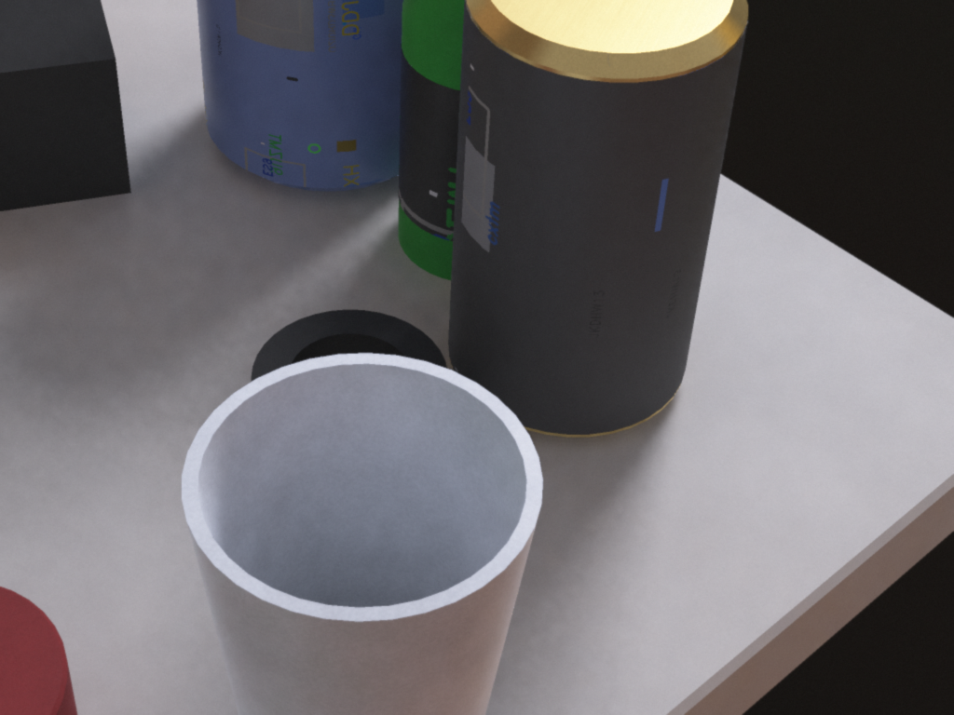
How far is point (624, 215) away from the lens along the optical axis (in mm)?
412

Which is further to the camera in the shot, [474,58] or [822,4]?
[822,4]

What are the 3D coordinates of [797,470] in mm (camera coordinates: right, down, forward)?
(85, 30, 464)

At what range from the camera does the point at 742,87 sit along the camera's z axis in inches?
35.76

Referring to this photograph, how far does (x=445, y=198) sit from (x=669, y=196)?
0.315 feet

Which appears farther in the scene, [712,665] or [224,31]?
[224,31]

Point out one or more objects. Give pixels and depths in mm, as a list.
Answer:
- can [587,200]: 409 mm

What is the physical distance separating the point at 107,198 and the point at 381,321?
0.372 ft

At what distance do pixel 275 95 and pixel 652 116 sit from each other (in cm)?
15.4

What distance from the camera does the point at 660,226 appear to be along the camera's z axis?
16.49 inches

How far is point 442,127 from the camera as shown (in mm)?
477

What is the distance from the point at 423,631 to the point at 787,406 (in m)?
0.20

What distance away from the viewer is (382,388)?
35.0 cm

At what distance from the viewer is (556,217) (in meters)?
0.41

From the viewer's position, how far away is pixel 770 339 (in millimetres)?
501

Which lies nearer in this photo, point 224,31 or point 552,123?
point 552,123

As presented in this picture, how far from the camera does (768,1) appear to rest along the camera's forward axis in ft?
2.85

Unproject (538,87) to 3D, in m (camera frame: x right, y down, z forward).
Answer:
(0.014, -0.060, 0.392)
